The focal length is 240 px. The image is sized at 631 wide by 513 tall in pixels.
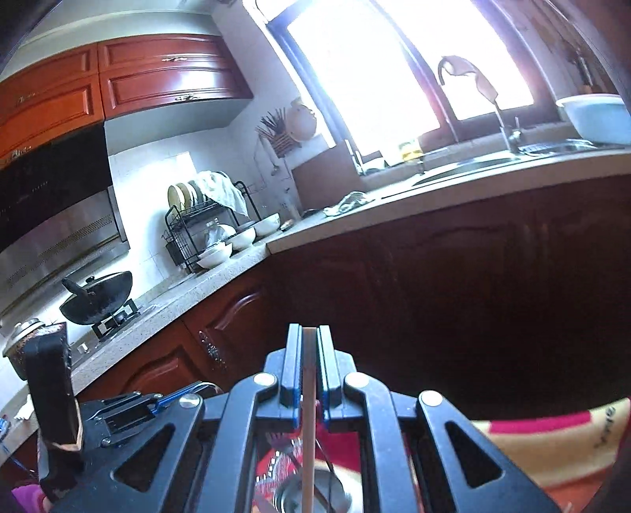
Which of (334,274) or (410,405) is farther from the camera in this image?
(334,274)

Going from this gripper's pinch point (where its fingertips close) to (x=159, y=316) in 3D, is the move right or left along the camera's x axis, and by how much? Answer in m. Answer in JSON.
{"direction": "left", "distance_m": 0.389}

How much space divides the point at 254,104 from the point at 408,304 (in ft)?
4.533

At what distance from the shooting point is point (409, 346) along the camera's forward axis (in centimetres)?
67.3

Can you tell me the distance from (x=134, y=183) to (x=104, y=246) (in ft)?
1.240

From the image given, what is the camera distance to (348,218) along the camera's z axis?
60.6 cm

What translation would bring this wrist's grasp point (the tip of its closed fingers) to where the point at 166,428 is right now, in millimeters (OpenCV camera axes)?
(-43, 11, -77)

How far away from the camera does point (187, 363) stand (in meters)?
0.610

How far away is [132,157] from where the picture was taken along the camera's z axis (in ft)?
3.163

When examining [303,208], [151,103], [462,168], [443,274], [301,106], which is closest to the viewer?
[443,274]

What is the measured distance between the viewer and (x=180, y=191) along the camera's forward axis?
0.990 metres

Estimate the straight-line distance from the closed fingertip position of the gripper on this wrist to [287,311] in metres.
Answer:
0.793

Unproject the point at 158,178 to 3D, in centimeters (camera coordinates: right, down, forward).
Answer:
(-79.8, -50.6, 108.2)

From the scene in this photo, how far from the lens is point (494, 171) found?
0.353 meters

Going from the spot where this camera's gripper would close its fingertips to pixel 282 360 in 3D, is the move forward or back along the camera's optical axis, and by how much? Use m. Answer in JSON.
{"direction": "back", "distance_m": 0.035}

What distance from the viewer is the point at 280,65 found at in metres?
0.988

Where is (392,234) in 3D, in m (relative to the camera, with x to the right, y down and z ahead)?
(0.218, -0.089, 0.562)

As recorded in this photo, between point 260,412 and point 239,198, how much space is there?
120.6 centimetres

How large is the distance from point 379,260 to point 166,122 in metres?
1.243

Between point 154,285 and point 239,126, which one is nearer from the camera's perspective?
point 154,285

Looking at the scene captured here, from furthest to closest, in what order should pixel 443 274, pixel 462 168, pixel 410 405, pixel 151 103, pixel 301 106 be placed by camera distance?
pixel 301 106
pixel 151 103
pixel 462 168
pixel 443 274
pixel 410 405

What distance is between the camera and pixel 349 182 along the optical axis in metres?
1.091

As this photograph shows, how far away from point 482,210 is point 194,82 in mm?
1395

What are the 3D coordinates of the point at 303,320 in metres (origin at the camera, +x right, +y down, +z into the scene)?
(-0.005, 0.191, 0.919)

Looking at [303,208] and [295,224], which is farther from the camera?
[303,208]

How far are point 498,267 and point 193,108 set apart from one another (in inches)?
56.67

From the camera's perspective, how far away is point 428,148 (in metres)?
0.878
